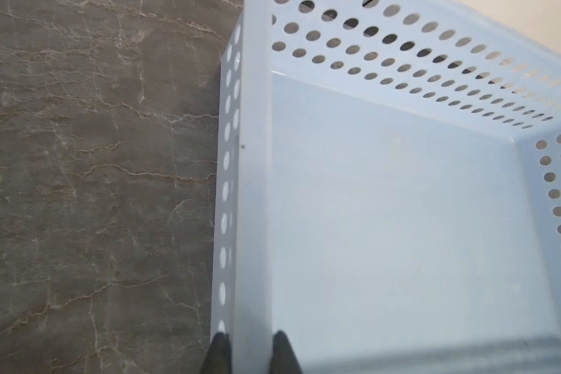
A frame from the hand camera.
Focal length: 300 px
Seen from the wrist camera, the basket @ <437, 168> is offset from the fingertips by 15.5 cm to the right.
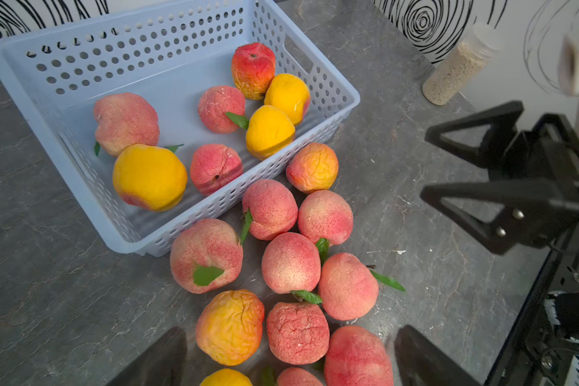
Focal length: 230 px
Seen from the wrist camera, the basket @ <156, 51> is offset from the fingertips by 19.3 cm to the left.
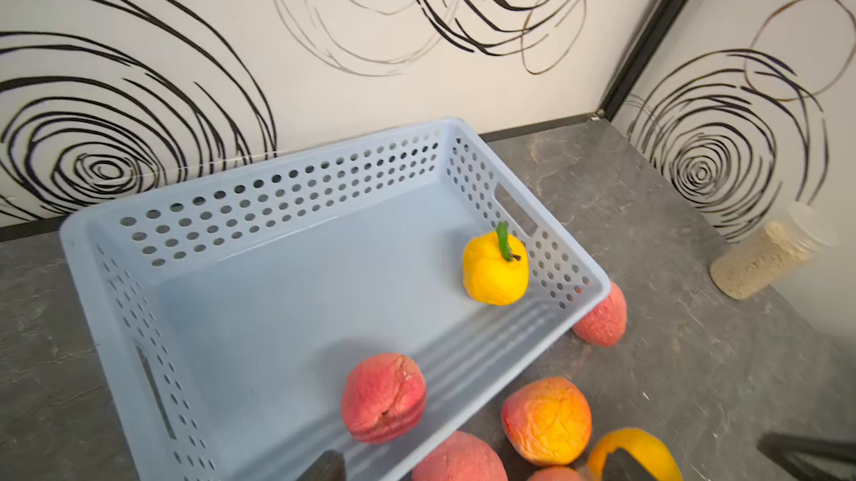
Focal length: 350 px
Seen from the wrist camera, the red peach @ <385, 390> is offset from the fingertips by 6.3 cm to the left.
